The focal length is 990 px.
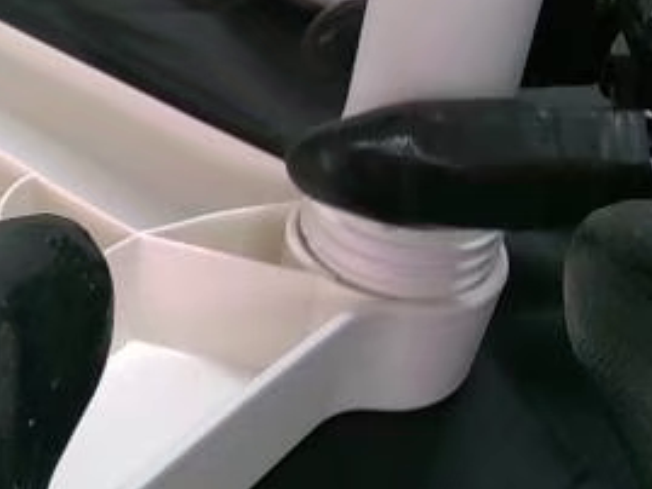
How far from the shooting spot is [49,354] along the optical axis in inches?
3.19

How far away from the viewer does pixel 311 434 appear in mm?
236

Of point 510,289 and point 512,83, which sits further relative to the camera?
point 510,289

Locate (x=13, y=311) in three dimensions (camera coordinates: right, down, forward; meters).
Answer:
(-0.024, 0.005, 0.075)

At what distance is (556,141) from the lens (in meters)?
0.19

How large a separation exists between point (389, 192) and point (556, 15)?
70mm

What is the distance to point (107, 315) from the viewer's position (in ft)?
0.33

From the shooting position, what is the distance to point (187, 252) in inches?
9.03

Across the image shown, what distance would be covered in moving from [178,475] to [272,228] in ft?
0.26

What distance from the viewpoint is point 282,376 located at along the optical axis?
0.684 ft

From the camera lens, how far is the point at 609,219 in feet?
0.33

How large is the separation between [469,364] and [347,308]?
0.140 ft

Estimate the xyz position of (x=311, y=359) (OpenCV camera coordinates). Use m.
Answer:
(-0.004, 0.025, 0.217)

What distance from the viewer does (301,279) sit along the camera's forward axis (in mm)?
229

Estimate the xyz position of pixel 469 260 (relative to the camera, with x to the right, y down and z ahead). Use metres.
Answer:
(0.032, 0.003, 0.228)

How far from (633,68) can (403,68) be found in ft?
0.16

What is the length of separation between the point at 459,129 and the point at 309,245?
5.6 centimetres

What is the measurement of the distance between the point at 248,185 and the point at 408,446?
0.08 m

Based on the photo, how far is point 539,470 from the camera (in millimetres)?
241
